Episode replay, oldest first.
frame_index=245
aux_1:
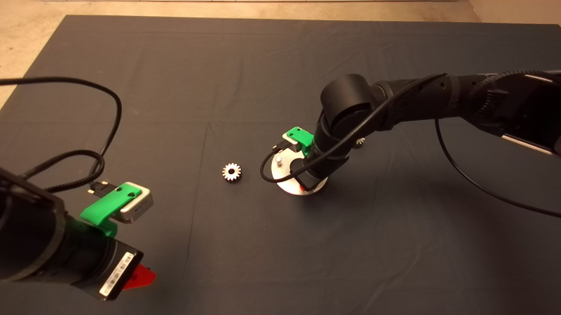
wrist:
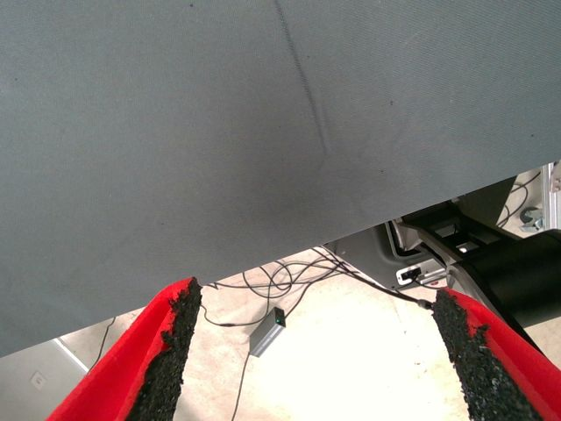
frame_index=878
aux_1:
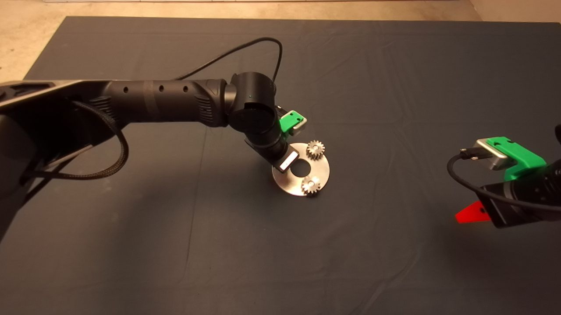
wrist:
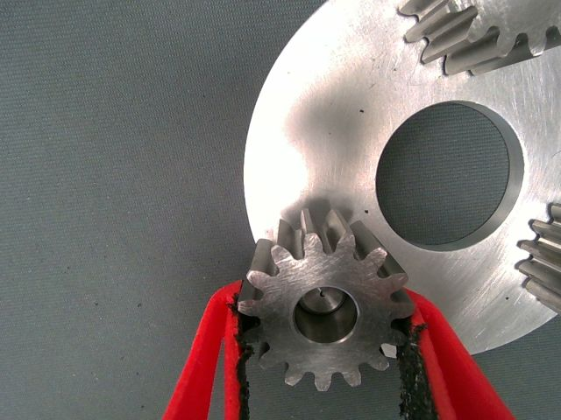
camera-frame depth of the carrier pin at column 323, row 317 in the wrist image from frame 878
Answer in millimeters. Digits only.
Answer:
87
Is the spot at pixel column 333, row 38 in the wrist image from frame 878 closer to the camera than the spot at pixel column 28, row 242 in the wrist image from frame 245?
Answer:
yes
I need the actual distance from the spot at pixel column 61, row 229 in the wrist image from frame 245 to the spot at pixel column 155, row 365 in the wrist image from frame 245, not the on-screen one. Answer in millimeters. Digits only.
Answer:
203
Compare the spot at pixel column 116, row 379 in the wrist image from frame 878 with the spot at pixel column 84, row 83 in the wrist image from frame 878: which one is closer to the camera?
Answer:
spot at pixel column 84, row 83 in the wrist image from frame 878
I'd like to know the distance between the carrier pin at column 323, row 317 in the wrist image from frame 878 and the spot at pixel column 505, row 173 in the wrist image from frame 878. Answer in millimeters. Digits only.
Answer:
88
